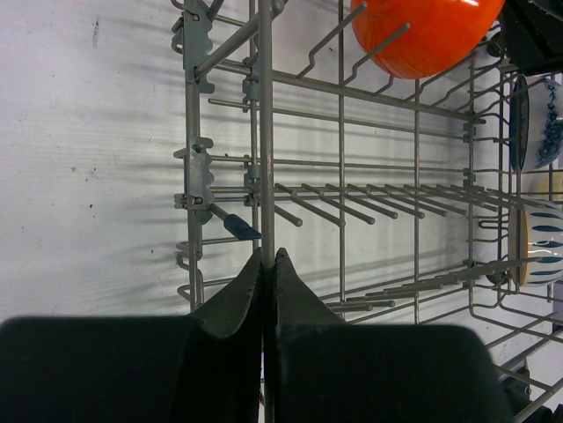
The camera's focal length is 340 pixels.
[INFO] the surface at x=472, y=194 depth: 42.6 cm
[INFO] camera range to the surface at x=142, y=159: 24.3 cm
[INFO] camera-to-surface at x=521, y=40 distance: 24.0 cm
